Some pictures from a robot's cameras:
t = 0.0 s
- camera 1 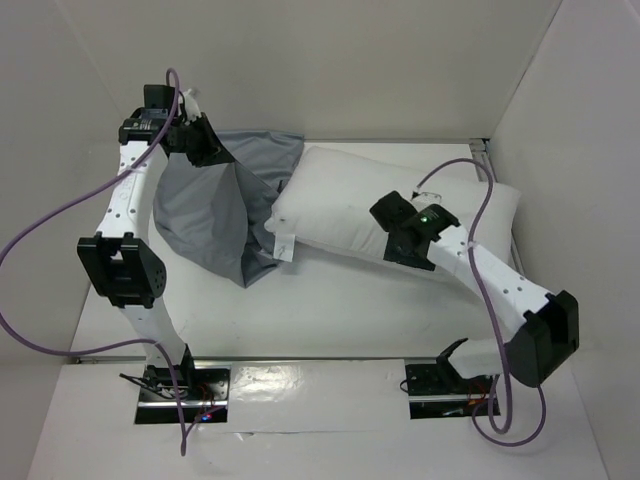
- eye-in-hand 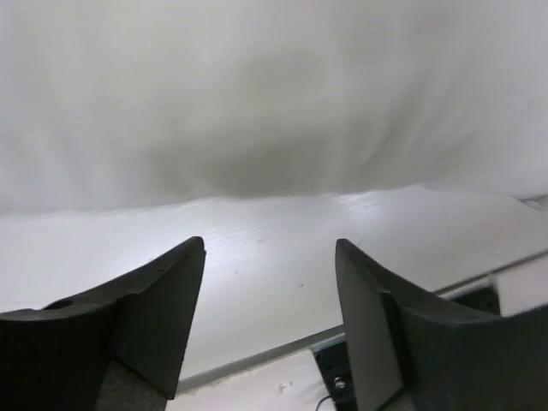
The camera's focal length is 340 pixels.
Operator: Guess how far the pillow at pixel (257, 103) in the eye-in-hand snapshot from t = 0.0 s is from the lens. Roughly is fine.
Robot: around 265 mm
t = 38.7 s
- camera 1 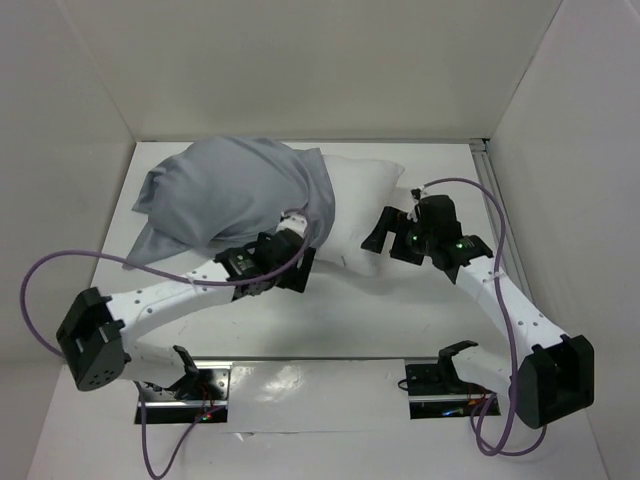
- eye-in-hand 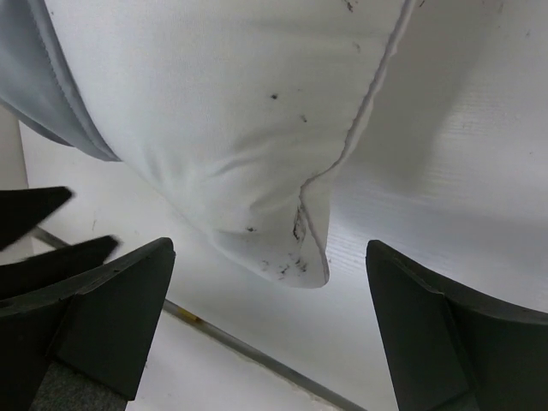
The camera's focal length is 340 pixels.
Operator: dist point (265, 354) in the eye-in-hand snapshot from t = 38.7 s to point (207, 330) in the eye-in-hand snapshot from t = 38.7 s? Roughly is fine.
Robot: around 93 mm
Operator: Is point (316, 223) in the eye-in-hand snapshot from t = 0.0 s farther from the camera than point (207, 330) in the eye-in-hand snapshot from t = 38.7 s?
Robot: no
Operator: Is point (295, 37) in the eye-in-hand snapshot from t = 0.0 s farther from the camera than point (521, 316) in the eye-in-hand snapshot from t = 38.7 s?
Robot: yes
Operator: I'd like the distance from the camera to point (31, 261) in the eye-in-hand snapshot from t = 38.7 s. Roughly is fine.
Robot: around 225 mm
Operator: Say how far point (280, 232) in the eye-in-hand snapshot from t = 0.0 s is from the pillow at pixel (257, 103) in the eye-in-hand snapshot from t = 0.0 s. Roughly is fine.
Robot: around 113 mm
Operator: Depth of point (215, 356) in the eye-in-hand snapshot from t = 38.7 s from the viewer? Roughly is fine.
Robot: around 430 mm
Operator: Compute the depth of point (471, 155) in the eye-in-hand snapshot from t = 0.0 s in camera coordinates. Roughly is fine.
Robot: around 302 mm
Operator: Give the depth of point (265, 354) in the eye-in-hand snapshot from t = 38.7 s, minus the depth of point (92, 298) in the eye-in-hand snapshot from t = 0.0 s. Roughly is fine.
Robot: 299 mm
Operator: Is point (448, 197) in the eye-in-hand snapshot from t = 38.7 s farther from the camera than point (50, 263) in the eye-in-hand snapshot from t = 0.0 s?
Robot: no
